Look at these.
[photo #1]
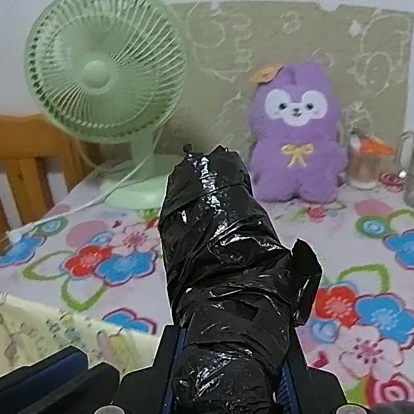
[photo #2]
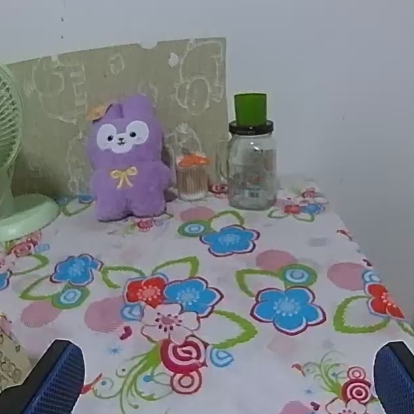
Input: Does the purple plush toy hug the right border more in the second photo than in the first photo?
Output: No
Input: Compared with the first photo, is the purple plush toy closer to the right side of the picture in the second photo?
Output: No
